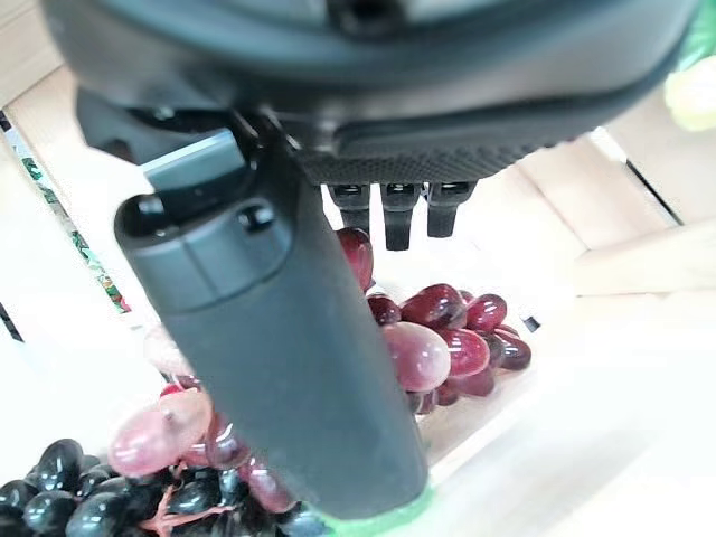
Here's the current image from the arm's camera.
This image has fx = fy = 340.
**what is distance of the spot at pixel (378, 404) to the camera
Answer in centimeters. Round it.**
7 centimeters

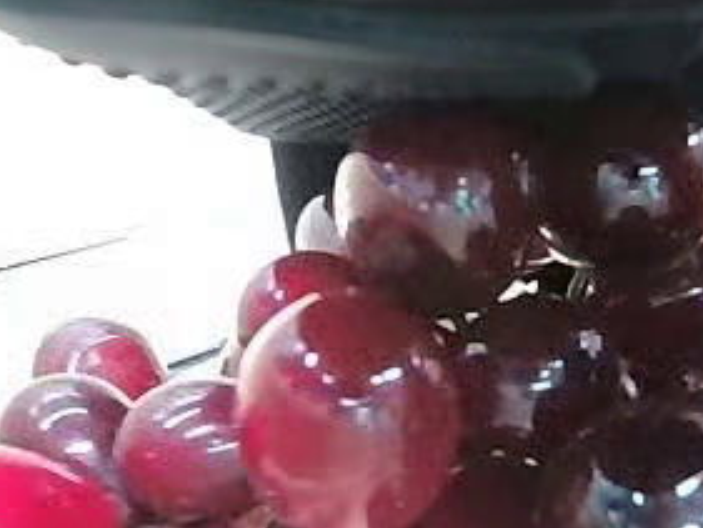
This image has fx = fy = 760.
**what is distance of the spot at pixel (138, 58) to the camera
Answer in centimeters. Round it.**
7 centimeters

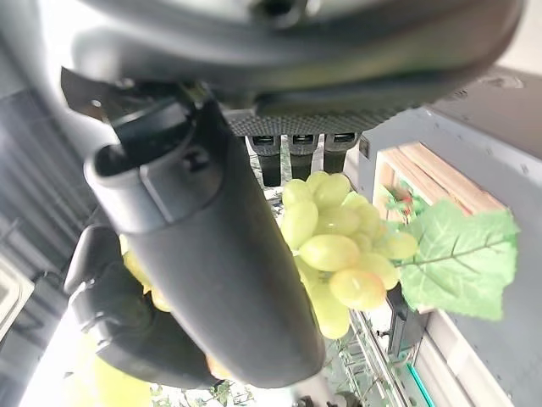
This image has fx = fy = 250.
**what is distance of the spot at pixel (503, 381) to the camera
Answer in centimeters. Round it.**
68 centimeters

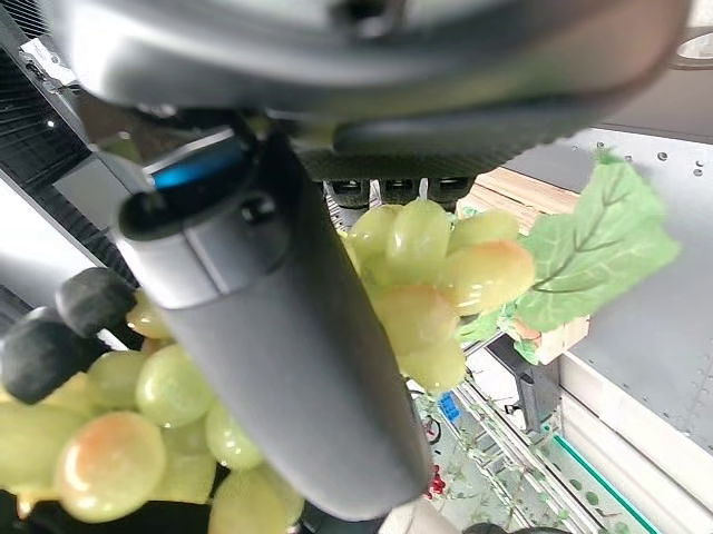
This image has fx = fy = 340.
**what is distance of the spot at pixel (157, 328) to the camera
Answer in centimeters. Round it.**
12 centimeters

